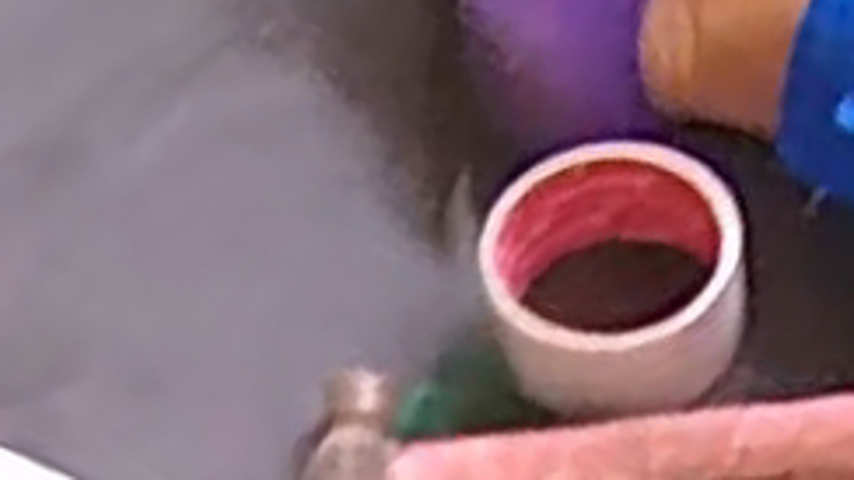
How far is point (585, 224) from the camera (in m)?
0.73
